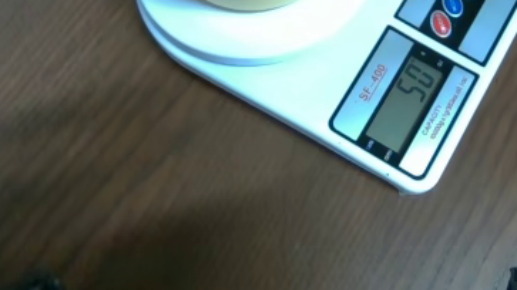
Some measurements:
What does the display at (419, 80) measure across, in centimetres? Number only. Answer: 2.0
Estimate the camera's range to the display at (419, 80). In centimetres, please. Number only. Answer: 24.4
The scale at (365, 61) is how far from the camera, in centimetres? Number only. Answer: 24.7
